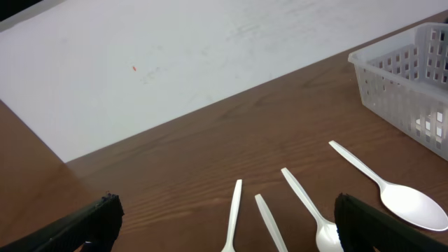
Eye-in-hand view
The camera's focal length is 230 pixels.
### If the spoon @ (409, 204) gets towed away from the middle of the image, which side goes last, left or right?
left

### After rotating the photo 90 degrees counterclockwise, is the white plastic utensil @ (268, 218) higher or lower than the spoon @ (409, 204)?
lower

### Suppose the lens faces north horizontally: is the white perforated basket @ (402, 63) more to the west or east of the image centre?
east

